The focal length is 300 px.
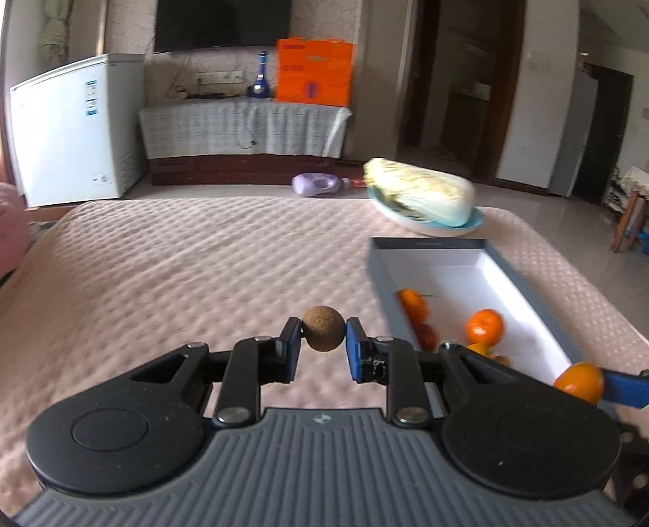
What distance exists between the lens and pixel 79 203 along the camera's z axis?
4.538 feet

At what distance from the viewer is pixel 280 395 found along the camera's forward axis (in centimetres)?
21.7

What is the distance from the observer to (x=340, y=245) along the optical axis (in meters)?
0.41

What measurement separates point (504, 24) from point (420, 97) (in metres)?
1.39

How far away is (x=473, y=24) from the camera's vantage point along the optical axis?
2455 millimetres

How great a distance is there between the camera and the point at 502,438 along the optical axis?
4.7 cm

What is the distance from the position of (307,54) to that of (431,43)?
2222 millimetres

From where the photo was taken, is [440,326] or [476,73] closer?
[440,326]

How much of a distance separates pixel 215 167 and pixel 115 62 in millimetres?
909

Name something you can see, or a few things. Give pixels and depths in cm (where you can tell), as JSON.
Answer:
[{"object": "box", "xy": [454, 275], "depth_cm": 36.7}, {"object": "small round brown fruit", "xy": [323, 327], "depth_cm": 14.1}, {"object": "light blue plate", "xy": [477, 221], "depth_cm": 46.3}, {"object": "white freezer", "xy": [77, 126]}]

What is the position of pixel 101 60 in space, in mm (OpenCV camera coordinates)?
(-1140, -995, 979)

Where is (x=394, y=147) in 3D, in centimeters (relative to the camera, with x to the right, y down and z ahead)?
(51.8, -79.4, 211.6)

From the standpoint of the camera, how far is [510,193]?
7.845 feet

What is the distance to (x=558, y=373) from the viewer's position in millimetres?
225

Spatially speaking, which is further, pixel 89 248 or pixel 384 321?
pixel 89 248

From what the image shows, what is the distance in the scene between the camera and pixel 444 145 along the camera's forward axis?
3.24m

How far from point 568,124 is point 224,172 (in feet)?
10.57

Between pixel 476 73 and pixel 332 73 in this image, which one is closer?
pixel 332 73
